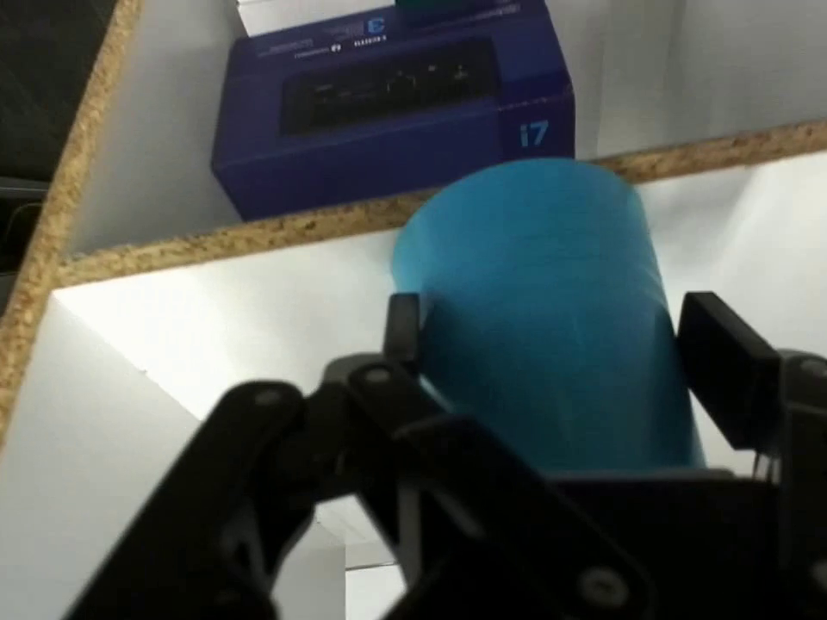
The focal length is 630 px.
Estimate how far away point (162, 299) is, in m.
0.197
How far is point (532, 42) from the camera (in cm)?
31.4
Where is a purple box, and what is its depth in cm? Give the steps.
Position in the image: (396, 120)
Opposite edges: (215, 130), (565, 67)
Apparent size = sqrt((565 - 215)^2 + (130 - 67)^2) = 356 px
Physical size: about 17.9 cm
Distance = focal length * physical size / apparent size = 630 * 17.9 / 356 = 31.7 cm
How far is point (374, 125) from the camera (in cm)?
31.1
